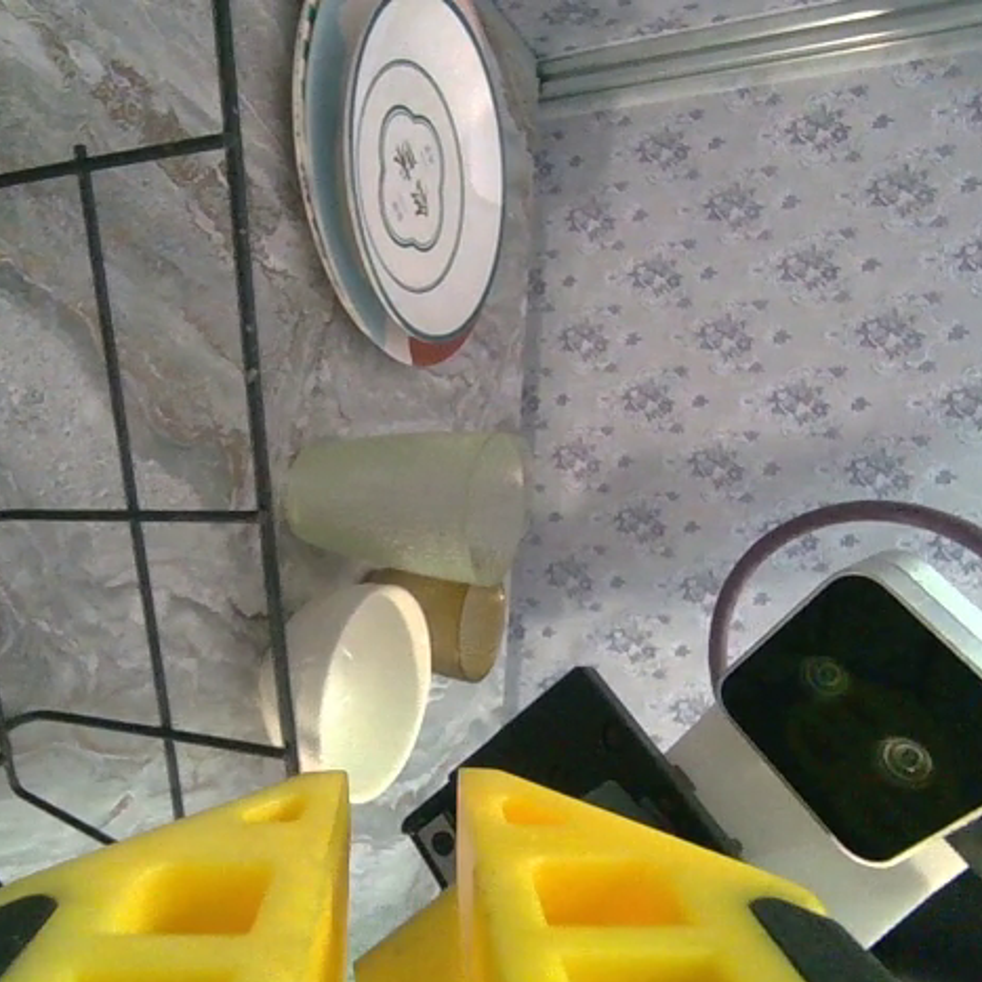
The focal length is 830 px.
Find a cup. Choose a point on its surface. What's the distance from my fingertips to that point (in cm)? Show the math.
Where the fingertips would meet: at (402, 816), depth ≈ 9.3 cm
Cup: at (434, 505), depth ≈ 40.5 cm
Forward = object depth − fingertip depth = 40.5 − 9.3 = 31.2 cm
Right of the fingertips ≈ 2.0 cm
Down from the fingertips ≈ -3.5 cm
Straight-line distance = √(forward² + right² + down²) = √(31.2² + 2.0² + (-3.5)²) = 31.5 cm
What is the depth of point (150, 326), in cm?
36.1
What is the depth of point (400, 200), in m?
0.49
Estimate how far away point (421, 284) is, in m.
0.52
